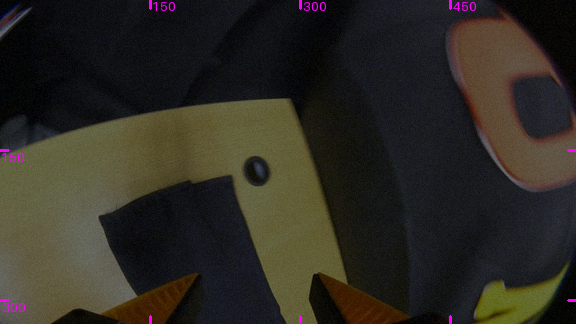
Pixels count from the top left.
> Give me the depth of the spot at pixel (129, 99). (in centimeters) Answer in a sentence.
Its depth is about 61.6 centimetres.
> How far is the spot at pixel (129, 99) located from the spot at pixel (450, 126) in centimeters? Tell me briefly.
approx 88.2 centimetres
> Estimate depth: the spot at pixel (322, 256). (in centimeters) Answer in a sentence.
The depth is 45.8 centimetres.
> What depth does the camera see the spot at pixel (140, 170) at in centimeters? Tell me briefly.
27.5 centimetres from the camera.
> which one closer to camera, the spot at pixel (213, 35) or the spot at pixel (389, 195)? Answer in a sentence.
The spot at pixel (389, 195) is closest.
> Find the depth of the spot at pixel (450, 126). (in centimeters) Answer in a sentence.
The spot at pixel (450, 126) sits about 25.3 centimetres away.
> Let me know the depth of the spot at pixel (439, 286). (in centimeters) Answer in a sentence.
I'd say 27.1 centimetres.
